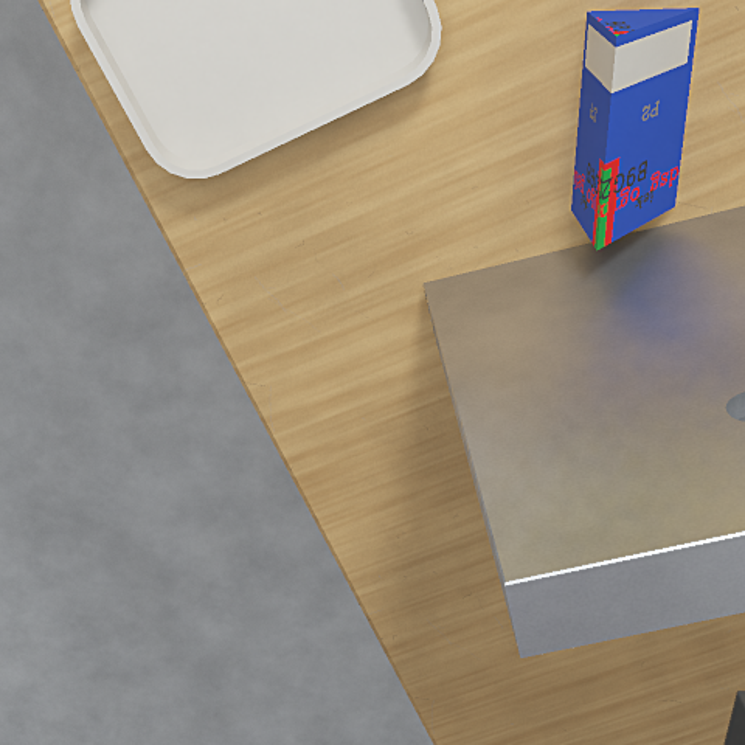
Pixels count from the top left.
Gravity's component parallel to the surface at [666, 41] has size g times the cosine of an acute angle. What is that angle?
about 44 degrees
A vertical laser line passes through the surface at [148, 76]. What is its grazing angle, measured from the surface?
about 90 degrees
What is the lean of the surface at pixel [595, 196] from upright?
about 2 degrees
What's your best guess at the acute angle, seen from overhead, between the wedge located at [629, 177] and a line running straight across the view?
about 90 degrees
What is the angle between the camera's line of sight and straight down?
about 28 degrees
